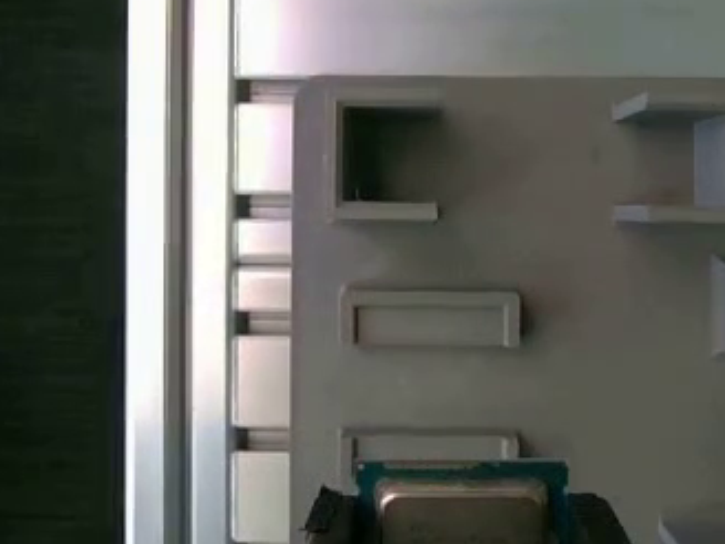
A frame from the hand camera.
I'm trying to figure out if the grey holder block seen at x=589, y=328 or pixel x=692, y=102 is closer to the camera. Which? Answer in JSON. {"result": "pixel x=692, y=102"}
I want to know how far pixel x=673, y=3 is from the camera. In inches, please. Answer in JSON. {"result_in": 11.4}
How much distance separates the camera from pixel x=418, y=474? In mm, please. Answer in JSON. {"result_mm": 152}
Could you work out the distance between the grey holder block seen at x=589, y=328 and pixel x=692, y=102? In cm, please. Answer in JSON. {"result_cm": 8.4}
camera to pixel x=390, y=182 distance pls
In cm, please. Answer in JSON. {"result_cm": 29.2}
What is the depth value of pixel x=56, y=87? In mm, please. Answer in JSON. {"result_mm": 1156}
